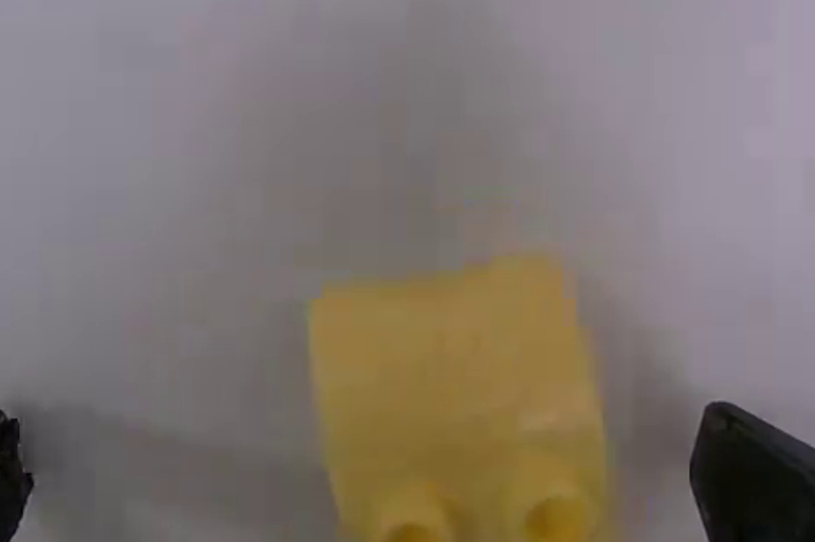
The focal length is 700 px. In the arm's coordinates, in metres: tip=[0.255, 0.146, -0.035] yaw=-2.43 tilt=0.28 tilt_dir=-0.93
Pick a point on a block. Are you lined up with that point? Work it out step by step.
Block: at (467, 415)
Spot straight below the gripper: (357, 447)
Error right in the image: about 0.011 m
Error up in the image: about 0.014 m
Image right, in the arm's axes = (cos(yaw), sin(yaw)) = (cos(-2.43), sin(-2.43)) = (-0.757, -0.653)
Image up, in the arm's axes = (-sin(yaw), cos(yaw)) = (0.653, -0.757)
Move = error right * image right + error up * image up = 0.011 * (-0.757, -0.653) + 0.014 * (0.653, -0.757) = (0.001, -0.018) m
Target = tip + move = (0.255, 0.146) + (0.001, -0.018) = (0.256, 0.128) m
Length of the move = sqrt(0.001^2 + (-0.018)^2) = 0.018 m
Lined up (within 0.02 m)? 0.018 < 0.02, so yes
